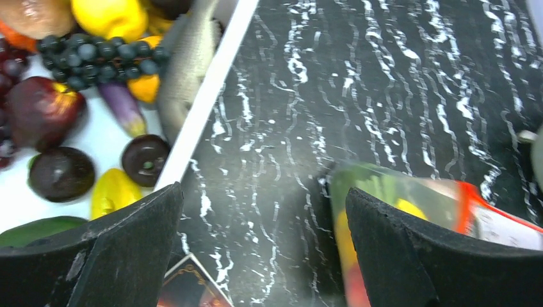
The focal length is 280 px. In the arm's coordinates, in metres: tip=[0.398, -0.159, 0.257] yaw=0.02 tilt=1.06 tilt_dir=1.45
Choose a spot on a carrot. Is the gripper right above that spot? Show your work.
Carrot: at (21, 41)
Spot straight below the gripper: (225, 198)
Offset right in the image ≈ -0.242 m
Offset up in the image ≈ 0.176 m
Image right, in the arm's axes = (cos(yaw), sin(yaw)) = (cos(0.02), sin(0.02)) = (1.000, 0.020)
Image up, in the arm's axes = (-sin(yaw), cos(yaw)) = (-0.020, 1.000)
Move = offset right * image right + offset up * image up = -0.242 * (1.000, 0.020) + 0.176 * (-0.020, 1.000) = (-0.246, 0.171) m
Goal = tip + move = (0.398, -0.159) + (-0.246, 0.171) = (0.152, 0.012) m
Length of the move = sqrt((-0.246)^2 + 0.171^2) = 0.300 m
Lined up (within 0.02 m)? 0.300 >= 0.02, so no
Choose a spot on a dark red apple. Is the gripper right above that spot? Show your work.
Dark red apple: at (46, 108)
Spot straight below the gripper: (225, 198)
Offset right in the image ≈ -0.198 m
Offset up in the image ≈ 0.093 m
Image right, in the arm's axes = (cos(yaw), sin(yaw)) = (cos(0.02), sin(0.02)) = (1.000, 0.020)
Image up, in the arm's axes = (-sin(yaw), cos(yaw)) = (-0.020, 1.000)
Move = offset right * image right + offset up * image up = -0.198 * (1.000, 0.020) + 0.093 * (-0.020, 1.000) = (-0.200, 0.089) m
Goal = tip + move = (0.398, -0.159) + (-0.200, 0.089) = (0.198, -0.070) m
Length of the move = sqrt((-0.200)^2 + 0.089^2) = 0.219 m
Lined up (within 0.02 m)? 0.219 >= 0.02, so no
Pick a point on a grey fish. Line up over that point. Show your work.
Grey fish: at (196, 38)
Spot straight below the gripper: (225, 198)
Offset right in the image ≈ -0.044 m
Offset up in the image ≈ 0.180 m
Image right, in the arm's axes = (cos(yaw), sin(yaw)) = (cos(0.02), sin(0.02)) = (1.000, 0.020)
Image up, in the arm's axes = (-sin(yaw), cos(yaw)) = (-0.020, 1.000)
Move = offset right * image right + offset up * image up = -0.044 * (1.000, 0.020) + 0.180 * (-0.020, 1.000) = (-0.048, 0.179) m
Goal = tip + move = (0.398, -0.159) + (-0.048, 0.179) = (0.350, 0.020) m
Length of the move = sqrt((-0.048)^2 + 0.179^2) = 0.185 m
Lined up already (within 0.02 m)? 0.185 >= 0.02, so no
